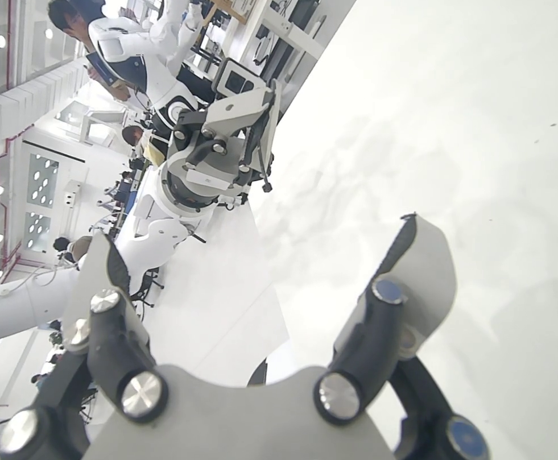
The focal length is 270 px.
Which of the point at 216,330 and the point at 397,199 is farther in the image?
the point at 216,330

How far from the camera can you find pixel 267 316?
5.251 ft

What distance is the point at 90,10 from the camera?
3.732ft

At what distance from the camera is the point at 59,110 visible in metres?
4.157

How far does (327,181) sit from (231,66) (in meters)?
0.173

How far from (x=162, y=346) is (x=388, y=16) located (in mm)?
3974

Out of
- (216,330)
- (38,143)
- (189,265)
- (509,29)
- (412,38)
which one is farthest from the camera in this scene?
(38,143)

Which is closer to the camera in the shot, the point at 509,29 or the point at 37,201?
the point at 509,29

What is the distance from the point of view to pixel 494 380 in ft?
0.554

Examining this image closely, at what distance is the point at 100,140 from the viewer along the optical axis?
14.127 feet

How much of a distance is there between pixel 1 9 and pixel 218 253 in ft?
15.861

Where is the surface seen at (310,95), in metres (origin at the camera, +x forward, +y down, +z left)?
(0.421, -0.221, -0.051)

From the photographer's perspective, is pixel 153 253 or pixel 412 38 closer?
pixel 412 38

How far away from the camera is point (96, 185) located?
4419mm

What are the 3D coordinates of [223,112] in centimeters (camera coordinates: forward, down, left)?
(16.5, -7.9, 3.7)

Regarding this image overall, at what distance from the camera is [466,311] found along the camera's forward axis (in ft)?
0.617

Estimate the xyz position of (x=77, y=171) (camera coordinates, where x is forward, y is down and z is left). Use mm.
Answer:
(4233, -1086, 3713)

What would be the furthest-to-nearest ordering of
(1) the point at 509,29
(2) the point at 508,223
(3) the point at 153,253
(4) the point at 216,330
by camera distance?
(4) the point at 216,330
(3) the point at 153,253
(1) the point at 509,29
(2) the point at 508,223

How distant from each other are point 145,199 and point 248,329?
1.613 m

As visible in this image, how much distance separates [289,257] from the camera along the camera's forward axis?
351 mm

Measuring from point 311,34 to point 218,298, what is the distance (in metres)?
2.245

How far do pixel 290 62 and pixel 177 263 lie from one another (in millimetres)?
3002

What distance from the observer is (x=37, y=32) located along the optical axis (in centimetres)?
365.1
